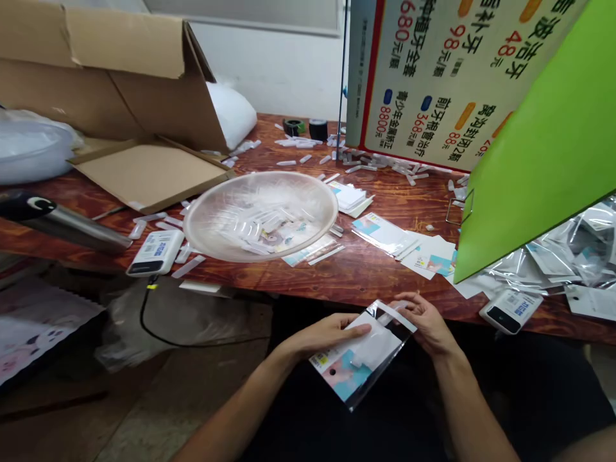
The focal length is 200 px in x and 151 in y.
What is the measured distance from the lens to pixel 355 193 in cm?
66.4

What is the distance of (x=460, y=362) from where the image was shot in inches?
11.28

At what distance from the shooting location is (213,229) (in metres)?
0.582

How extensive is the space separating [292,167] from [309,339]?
738 mm

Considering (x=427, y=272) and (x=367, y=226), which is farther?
(x=367, y=226)

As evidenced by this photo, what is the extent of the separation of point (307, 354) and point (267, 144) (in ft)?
3.339

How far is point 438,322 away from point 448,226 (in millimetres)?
381

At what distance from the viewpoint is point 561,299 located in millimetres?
377

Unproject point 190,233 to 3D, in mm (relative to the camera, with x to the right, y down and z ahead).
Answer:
(-237, 6, 488)

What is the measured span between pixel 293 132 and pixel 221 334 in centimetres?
127.8

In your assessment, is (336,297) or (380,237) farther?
(380,237)

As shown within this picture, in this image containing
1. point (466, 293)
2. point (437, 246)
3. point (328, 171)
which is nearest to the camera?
point (466, 293)

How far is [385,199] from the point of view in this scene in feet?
2.122

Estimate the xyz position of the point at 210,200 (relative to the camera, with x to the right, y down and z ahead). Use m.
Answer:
(-0.235, -0.103, 0.572)

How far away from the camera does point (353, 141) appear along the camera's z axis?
0.822 metres

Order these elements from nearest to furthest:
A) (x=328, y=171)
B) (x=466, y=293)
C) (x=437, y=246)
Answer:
(x=466, y=293) < (x=437, y=246) < (x=328, y=171)

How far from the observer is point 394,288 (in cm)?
43.5

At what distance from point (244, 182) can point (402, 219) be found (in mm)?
473

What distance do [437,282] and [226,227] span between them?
1.853 ft

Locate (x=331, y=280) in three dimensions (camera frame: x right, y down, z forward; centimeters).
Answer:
(5.7, 15.1, 46.9)

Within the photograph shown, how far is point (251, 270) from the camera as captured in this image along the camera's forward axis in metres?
0.523

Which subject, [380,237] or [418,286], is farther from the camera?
[380,237]

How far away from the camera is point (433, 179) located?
2.312 feet
